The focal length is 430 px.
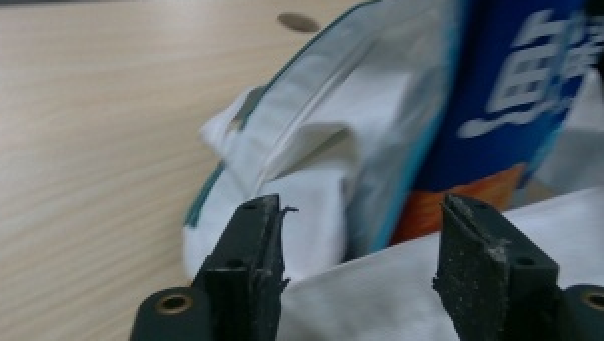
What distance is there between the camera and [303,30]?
0.556 meters

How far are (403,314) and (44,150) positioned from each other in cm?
24.6

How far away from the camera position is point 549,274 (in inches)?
2.68

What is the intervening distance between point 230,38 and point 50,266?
0.326m

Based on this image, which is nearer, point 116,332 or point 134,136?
point 116,332

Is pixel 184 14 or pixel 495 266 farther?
pixel 184 14

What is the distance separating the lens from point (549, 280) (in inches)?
2.69

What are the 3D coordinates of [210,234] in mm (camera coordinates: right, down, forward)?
(-50, 36, 241)

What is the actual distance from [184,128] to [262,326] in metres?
0.283

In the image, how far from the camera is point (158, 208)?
27.2cm

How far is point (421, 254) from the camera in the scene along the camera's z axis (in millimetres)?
181

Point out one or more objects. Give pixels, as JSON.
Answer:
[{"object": "pouch", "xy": [505, 78]}]

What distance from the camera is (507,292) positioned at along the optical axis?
2.73 inches

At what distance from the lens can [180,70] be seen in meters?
0.405

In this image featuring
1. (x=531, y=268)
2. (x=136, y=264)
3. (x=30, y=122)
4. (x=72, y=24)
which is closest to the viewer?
(x=531, y=268)

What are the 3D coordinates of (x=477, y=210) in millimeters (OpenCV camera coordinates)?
(38, 9, 91)

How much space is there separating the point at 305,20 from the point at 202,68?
217 mm

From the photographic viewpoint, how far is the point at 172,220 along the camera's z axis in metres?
0.267
